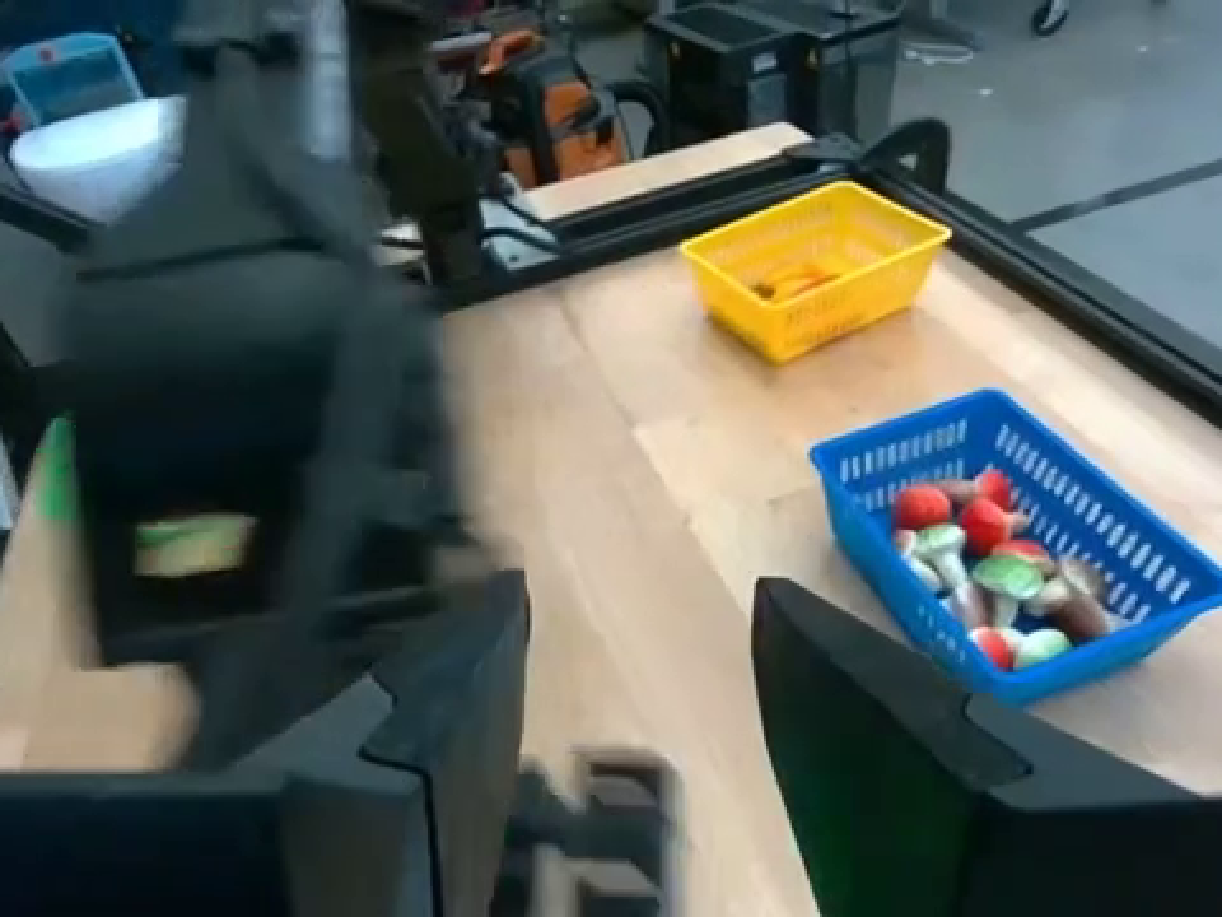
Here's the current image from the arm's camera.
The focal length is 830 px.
The yellow basket at pixel <838, 227> is where the blue basket at pixel <968, 434> needs to go. Does it have to move closer to the camera or farther from the camera? -> Farther.
Which direction on screen, down or up, brings the blue basket at pixel <968, 434> to the yellow basket at pixel <838, 227>? -> Up.
Is the yellow basket at pixel <838, 227> small enough across to fit between gripper fingers set to 4 in? Return a boolean. -> False
Holding the camera still, in which sideways direction must the blue basket at pixel <968, 434> be moved to be centred in the image? -> Left.
